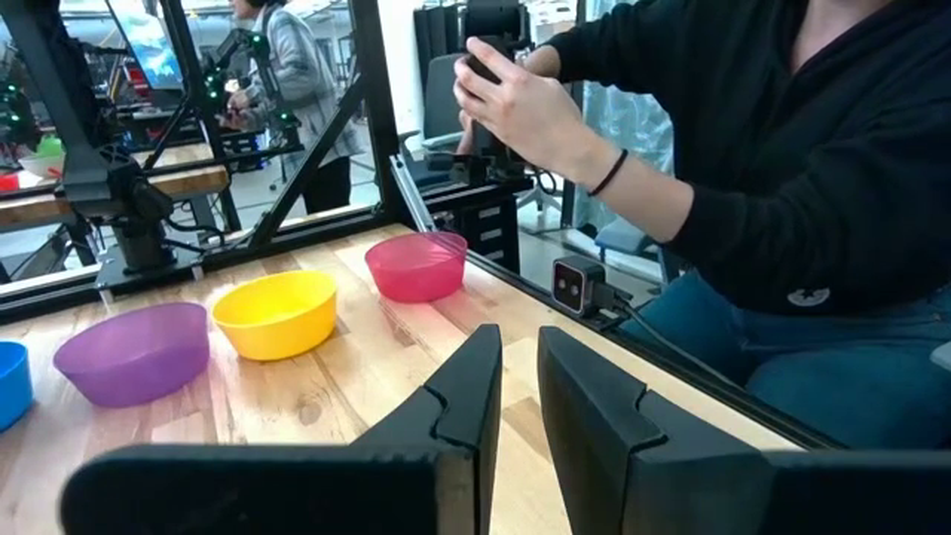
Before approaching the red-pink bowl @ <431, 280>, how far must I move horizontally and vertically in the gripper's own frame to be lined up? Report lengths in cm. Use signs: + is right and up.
-6.3, -13.0
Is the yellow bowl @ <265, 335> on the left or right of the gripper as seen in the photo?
left
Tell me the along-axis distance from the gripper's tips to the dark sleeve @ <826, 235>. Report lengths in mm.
276
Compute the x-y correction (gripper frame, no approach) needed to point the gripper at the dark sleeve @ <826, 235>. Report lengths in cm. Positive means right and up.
26.9, -4.6
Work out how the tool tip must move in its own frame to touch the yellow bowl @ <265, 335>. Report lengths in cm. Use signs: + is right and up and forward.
-20.0, -14.0, 28.2
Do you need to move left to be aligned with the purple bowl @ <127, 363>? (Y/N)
Y
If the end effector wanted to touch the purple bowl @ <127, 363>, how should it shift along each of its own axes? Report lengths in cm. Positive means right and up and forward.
-29.2, -14.2, 23.6
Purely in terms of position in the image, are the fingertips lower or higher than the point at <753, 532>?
higher
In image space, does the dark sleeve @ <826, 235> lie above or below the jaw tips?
above
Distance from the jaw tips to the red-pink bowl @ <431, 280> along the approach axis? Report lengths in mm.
395
